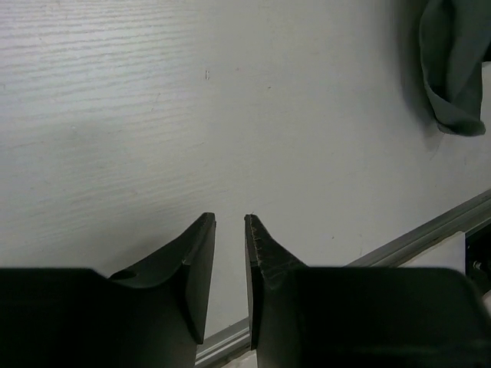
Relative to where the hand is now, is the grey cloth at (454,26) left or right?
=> right
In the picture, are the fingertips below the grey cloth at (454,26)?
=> yes
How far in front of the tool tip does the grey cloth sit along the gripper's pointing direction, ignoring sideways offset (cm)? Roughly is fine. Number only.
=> 23
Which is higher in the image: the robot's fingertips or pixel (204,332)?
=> the robot's fingertips
